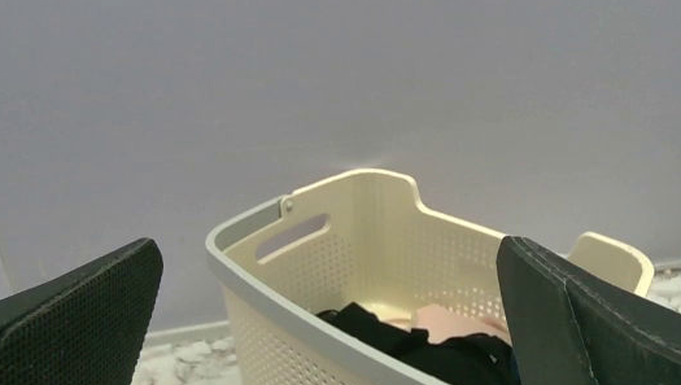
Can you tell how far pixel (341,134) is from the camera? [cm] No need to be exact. 68 cm
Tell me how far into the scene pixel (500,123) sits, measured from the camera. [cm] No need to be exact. 70 cm
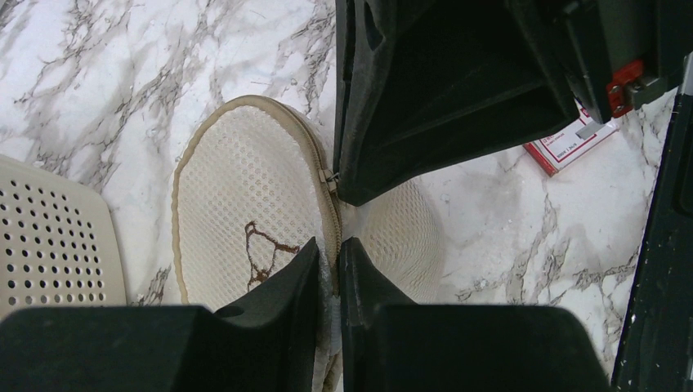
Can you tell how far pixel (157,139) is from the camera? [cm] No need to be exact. 35 cm
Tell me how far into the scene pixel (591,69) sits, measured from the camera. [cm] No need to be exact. 7 cm
